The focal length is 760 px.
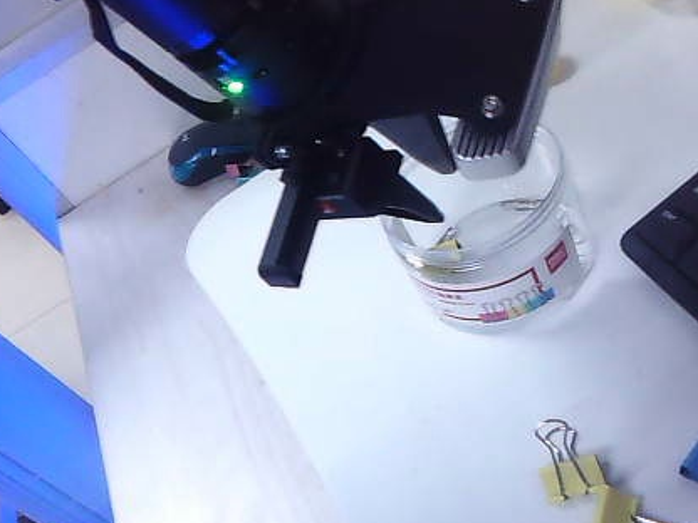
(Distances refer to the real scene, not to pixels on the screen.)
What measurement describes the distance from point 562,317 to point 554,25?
6.95 inches

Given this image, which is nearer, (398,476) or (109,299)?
(398,476)

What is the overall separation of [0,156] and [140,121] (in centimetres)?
13.3

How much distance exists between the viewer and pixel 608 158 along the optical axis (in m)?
0.45

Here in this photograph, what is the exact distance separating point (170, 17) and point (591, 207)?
0.27 meters

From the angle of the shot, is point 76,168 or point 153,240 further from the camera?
point 76,168

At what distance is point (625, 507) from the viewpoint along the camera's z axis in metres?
0.31

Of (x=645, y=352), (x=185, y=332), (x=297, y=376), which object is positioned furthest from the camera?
(x=185, y=332)

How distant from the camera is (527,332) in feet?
1.29

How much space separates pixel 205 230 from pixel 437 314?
0.23 meters

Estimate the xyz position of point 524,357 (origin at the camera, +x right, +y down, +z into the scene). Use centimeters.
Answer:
(8.9, 4.9, 38.6)

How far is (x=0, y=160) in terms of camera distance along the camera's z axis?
74.1cm

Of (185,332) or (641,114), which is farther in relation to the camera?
(185,332)

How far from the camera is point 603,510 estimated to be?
0.31 meters

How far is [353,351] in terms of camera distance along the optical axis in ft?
1.44

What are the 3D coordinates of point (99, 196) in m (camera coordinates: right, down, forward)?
(-0.255, -0.066, 0.791)

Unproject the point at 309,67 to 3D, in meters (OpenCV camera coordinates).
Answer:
(-0.014, -0.069, 0.274)

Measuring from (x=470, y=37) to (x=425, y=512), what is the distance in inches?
8.52

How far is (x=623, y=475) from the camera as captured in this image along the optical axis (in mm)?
327

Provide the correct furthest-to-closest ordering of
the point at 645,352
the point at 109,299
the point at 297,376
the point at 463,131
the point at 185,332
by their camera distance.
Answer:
the point at 109,299 > the point at 185,332 > the point at 297,376 > the point at 645,352 > the point at 463,131

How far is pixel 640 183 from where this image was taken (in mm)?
428

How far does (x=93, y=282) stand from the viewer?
69.9 cm

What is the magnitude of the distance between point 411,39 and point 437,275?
0.14 meters
